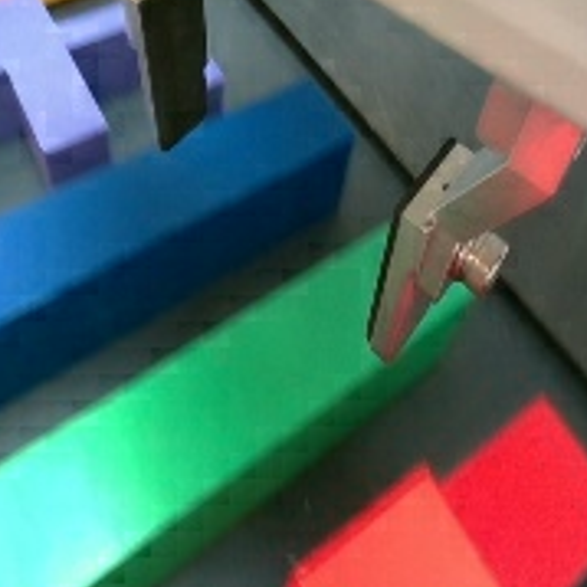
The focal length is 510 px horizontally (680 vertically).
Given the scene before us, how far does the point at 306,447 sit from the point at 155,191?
3.81 inches

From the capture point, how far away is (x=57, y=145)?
21.9cm

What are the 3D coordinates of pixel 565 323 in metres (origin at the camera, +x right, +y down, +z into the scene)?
(0.122, 0.010, 0.240)

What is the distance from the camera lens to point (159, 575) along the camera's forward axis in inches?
6.54

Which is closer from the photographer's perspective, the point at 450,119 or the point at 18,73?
the point at 18,73

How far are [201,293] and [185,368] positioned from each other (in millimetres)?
65

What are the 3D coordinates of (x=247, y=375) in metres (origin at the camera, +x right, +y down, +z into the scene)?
(-0.016, 0.021, 0.172)

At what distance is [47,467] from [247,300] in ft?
0.358

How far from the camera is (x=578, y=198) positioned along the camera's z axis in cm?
24.1

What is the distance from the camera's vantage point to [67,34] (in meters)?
0.257

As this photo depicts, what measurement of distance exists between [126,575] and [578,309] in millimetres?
207

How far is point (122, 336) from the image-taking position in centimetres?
21.2

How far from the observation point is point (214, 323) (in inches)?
8.84

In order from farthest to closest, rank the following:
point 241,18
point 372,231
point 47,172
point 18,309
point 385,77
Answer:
1. point 241,18
2. point 385,77
3. point 372,231
4. point 47,172
5. point 18,309

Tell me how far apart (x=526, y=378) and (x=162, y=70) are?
0.186 m

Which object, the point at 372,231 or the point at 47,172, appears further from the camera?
the point at 372,231

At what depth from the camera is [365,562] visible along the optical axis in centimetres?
8.6

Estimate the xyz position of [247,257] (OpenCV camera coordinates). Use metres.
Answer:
(-0.022, -0.013, 0.240)

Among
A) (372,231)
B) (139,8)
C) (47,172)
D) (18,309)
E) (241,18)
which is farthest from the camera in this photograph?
(241,18)

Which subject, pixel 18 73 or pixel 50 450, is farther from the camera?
pixel 18 73

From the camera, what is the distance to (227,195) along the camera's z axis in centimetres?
21.1

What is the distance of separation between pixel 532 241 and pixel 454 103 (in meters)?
0.066

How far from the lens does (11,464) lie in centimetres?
14.4
